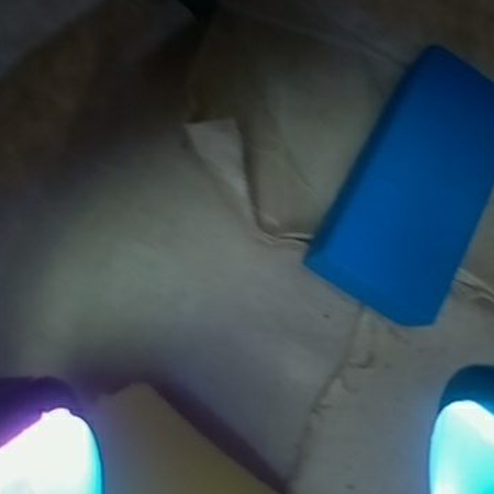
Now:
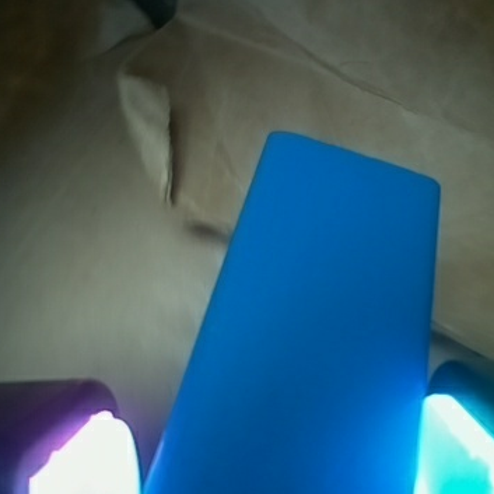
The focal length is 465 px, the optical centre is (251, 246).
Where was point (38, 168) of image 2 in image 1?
[108, 191]
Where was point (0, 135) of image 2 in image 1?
[66, 164]
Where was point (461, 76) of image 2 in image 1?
out of view
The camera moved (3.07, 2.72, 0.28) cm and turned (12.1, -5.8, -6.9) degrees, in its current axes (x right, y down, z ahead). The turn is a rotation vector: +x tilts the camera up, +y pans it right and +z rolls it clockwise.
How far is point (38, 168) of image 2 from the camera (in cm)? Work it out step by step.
In image 1: (108, 191)
Lens distortion: small
Without the rotation = (108, 191) rotated by (-12.1, 5.8, 6.9) degrees = (160, 276)
Shift in x = 160 - 38 = 122 px
Pixels from centre = 160 - 251 = -91 px
Depth = (focal length × move right - pixels from centre × move ahead) / shift = (465 × 3.07 - (-91) × 0.28) / 122 = (1427.55 - (-25.48)) / 122 = 1453.03 / 122 = 11.9 cm
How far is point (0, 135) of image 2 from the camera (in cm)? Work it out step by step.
In image 1: (66, 164)
Lens distortion: too large to triangulate
Depth by eye ≈ 11.2 cm
